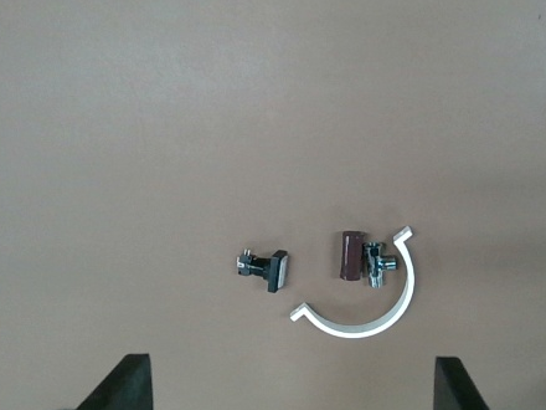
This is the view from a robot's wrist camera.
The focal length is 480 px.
Where along the depth axis is the spot at column 124, row 281, counting from the camera?
69.1 cm
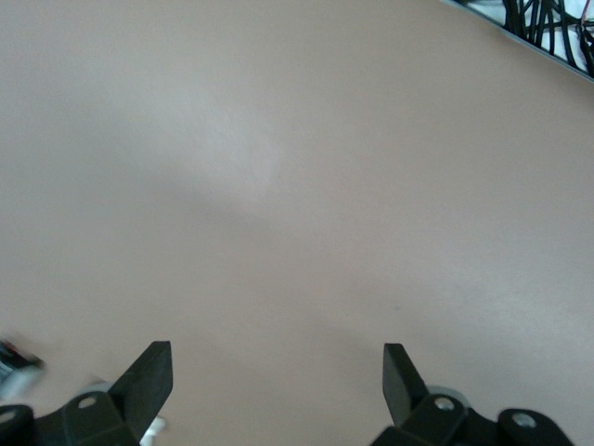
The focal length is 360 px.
Where along the depth axis is the spot at column 333, row 145, counting from the camera?
39.7 cm
